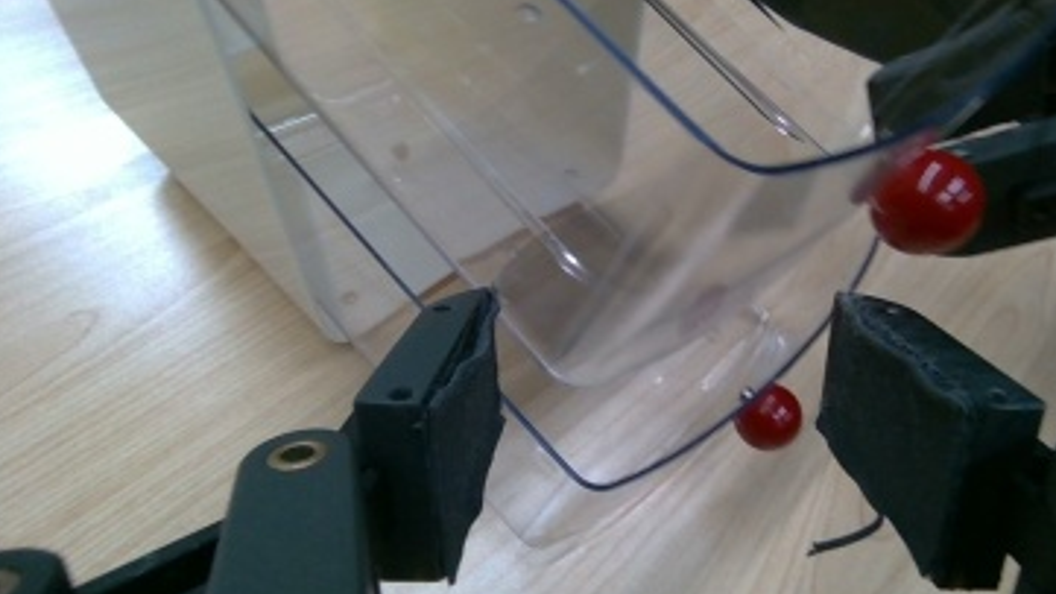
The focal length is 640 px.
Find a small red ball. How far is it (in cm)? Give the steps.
Pixel: (770, 416)
Edges: (747, 443), (794, 395)
Size in the image = √((794 − 747)² + (443 − 395)²) = 67 px
True size ≈ 1.7 cm
Depth = focal length × true size / size in the image = 640 × 1.7 / 67 = 16.2 cm
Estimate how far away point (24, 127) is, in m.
0.252
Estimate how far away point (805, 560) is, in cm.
17.1
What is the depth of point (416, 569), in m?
0.068
